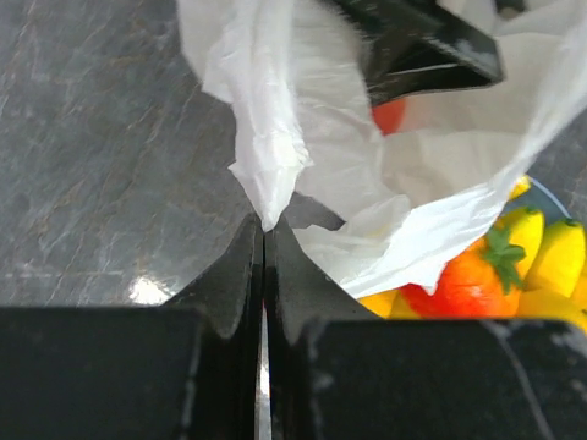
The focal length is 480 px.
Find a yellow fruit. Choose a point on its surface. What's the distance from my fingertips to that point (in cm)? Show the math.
Where the fingertips would meet: at (265, 224), depth: about 14.9 cm
Yellow fruit: at (555, 269), depth: about 30.6 cm
Ahead = object depth - fingertip depth = 30.6 - 14.9 = 15.7 cm
Right of the fingertips: about 18.5 cm
Down from the fingertips: about 4.9 cm
Total distance = sqrt(ahead^2 + right^2 + down^2) = sqrt(15.7^2 + 18.5^2 + 4.9^2) = 24.8 cm
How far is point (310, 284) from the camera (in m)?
0.09
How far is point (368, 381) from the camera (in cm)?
3.1
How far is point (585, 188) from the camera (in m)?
0.39
